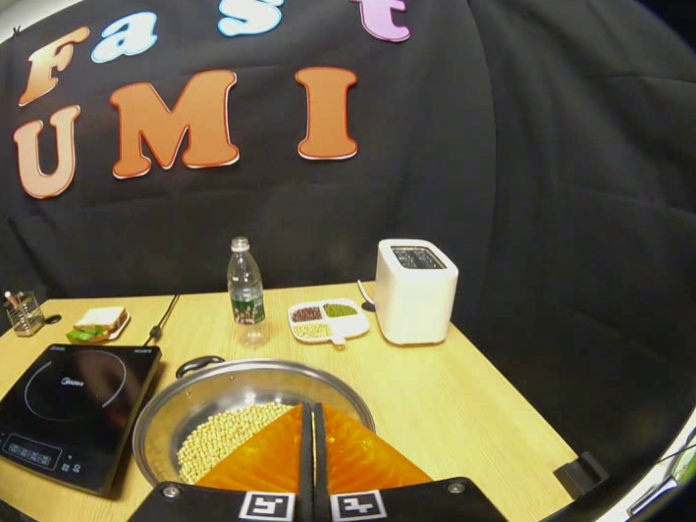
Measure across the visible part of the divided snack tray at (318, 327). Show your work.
Real size ≈ 15.9 cm
Edges: (289, 321), (368, 321)
Size in pixels = 368 − 289 = 79 px
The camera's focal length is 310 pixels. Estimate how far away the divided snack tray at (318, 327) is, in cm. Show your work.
Distance = focal length × real size / size in pixels = 310 × 15.9 / 79 = 62.4 cm
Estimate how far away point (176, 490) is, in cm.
6.1
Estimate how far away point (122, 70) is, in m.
0.565
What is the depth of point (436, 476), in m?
0.263
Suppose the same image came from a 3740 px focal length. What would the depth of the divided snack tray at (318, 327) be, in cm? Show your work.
Distance = focal length × real size / size in pixels = 3740 × 15.9 / 79 = 752.7 cm
